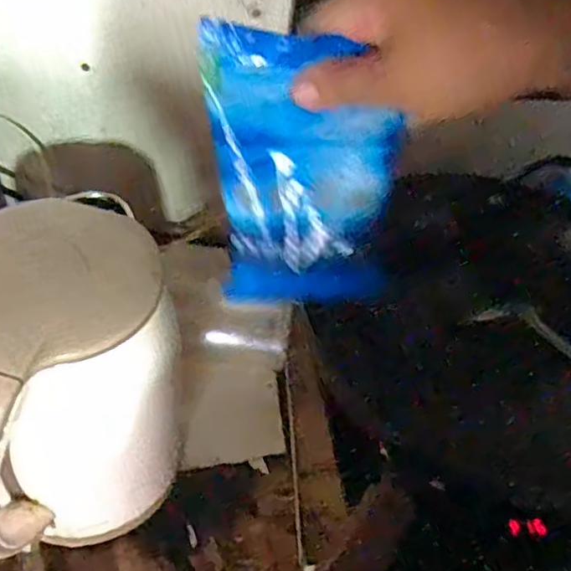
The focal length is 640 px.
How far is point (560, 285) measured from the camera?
1.696ft

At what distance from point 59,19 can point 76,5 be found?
0.022 meters

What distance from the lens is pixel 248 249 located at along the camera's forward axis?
0.341 metres

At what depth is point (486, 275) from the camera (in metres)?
0.548

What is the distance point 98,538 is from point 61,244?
243mm

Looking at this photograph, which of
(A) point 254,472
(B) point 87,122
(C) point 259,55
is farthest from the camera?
(B) point 87,122

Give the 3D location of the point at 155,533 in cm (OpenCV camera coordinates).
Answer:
(-10.6, 20.2, 51.5)

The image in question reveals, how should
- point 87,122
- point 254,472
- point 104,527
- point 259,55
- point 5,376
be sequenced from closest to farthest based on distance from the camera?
point 259,55 < point 5,376 < point 104,527 < point 254,472 < point 87,122

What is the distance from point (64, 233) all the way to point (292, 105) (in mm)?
174

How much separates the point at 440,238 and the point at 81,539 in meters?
0.383

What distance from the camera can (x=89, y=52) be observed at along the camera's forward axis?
0.593 metres

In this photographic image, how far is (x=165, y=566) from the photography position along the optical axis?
50.6 centimetres

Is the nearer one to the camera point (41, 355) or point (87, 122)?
point (41, 355)

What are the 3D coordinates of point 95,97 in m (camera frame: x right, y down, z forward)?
(-0.185, -0.182, 0.616)

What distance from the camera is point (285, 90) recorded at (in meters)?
0.303

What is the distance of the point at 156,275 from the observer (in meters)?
0.389

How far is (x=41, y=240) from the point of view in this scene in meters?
0.386

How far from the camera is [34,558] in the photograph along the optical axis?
1.573 feet

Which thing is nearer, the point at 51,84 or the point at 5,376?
the point at 5,376

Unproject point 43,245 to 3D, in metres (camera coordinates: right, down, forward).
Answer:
(-0.147, -0.024, 0.384)

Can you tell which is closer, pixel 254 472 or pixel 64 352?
pixel 64 352

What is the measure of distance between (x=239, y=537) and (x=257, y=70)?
0.389 metres
